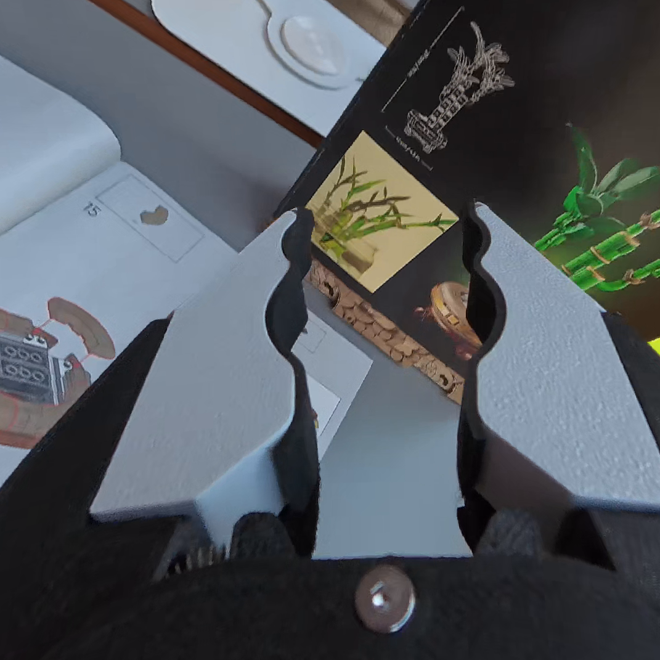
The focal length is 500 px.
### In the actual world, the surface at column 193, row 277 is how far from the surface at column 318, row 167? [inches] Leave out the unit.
3.8

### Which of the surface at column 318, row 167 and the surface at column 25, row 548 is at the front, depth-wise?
surface at column 25, row 548

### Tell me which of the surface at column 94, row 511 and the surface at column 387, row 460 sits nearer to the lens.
surface at column 94, row 511

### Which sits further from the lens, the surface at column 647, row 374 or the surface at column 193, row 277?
surface at column 193, row 277

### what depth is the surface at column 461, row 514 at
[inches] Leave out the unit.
12.4

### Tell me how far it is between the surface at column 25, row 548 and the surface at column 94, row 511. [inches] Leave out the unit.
0.3

